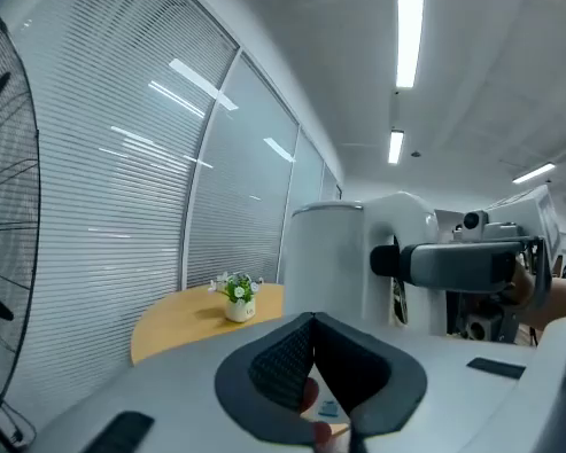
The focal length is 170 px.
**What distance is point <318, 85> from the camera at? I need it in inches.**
79.0 in.

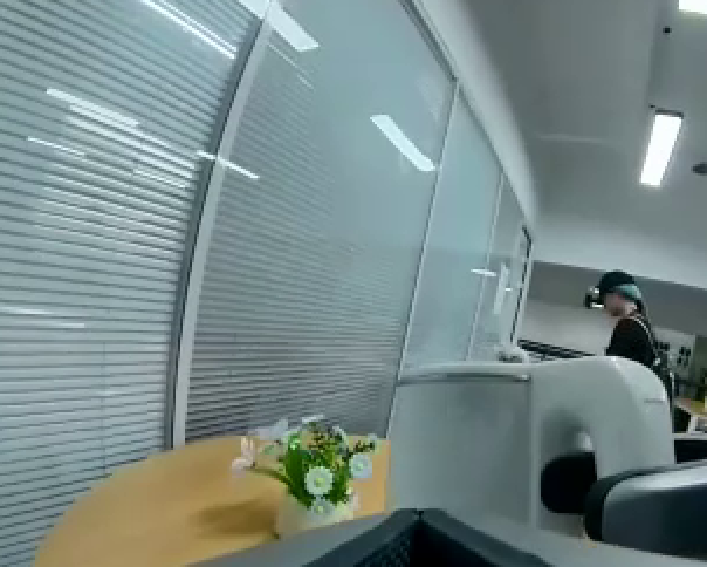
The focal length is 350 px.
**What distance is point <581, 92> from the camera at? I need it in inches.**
96.3 in.

